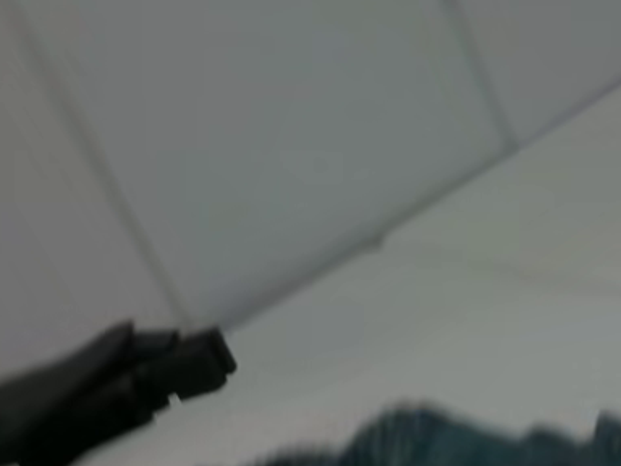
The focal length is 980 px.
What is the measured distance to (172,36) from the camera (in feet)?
2.832

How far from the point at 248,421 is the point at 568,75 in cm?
54.7

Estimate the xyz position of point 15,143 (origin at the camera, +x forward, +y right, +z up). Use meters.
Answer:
(0.826, -0.248, 0.076)

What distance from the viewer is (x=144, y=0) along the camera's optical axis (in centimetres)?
84.9

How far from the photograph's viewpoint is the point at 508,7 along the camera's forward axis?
994 millimetres

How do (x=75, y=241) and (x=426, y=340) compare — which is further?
(x=75, y=241)

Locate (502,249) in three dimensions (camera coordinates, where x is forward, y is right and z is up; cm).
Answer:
(80.4, 15.7, -1.4)

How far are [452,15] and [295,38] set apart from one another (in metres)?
0.172

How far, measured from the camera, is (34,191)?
33.00 inches

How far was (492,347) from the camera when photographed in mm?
661

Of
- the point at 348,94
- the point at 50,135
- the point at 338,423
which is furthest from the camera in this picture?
the point at 348,94

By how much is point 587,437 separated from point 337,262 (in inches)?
18.27

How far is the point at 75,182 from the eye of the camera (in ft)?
2.791

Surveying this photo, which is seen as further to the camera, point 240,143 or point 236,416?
point 240,143

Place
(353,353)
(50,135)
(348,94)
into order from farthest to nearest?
(348,94), (50,135), (353,353)

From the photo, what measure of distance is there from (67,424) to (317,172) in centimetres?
50.9

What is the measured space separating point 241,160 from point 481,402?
0.386m

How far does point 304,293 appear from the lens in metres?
0.908

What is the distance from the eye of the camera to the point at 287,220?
3.069 ft

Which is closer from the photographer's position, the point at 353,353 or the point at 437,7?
the point at 353,353

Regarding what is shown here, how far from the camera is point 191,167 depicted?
2.920ft

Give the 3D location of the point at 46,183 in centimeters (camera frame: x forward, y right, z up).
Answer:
(84.1, -22.6, 4.2)

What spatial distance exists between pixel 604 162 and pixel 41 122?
49.9cm
